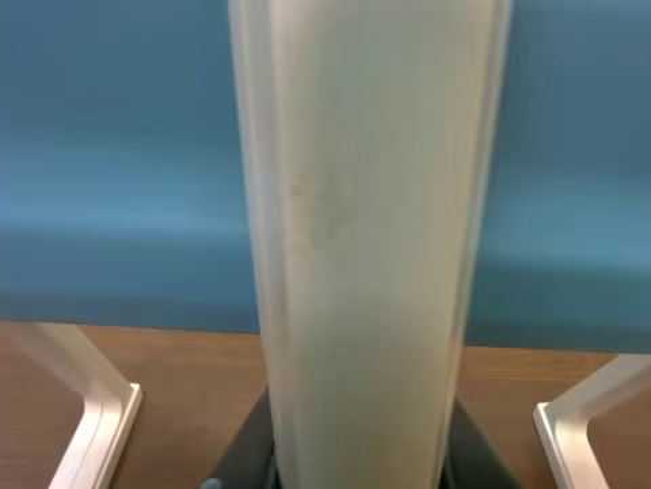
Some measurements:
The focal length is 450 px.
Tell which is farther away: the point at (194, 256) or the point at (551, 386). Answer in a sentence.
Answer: The point at (551, 386) sits farther back.
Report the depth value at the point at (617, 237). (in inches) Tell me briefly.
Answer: 3.0 in from the camera.
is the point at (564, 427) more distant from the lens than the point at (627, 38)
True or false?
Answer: True
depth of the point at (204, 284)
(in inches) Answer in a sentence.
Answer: It's about 3.2 in away.
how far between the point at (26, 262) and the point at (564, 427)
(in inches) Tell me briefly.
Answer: approx 11.8 in
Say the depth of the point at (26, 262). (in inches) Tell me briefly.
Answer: 3.2 in or so.
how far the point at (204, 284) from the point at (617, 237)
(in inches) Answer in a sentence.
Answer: They're about 2.9 in apart.
